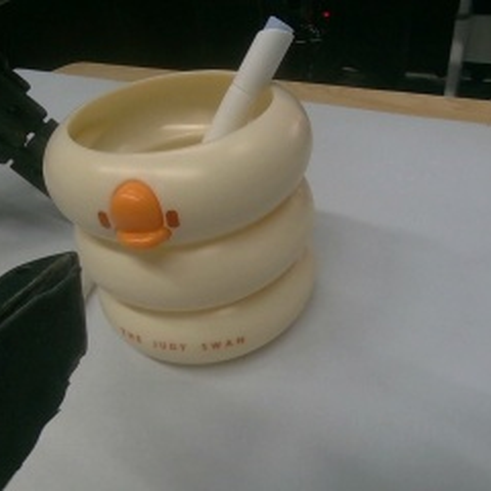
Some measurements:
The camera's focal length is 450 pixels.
The real-world length of the cream ringed pen holder located at 187,209 comes to approximately 12.7 cm.
The cream ringed pen holder located at 187,209 has a width of 8.9 cm.
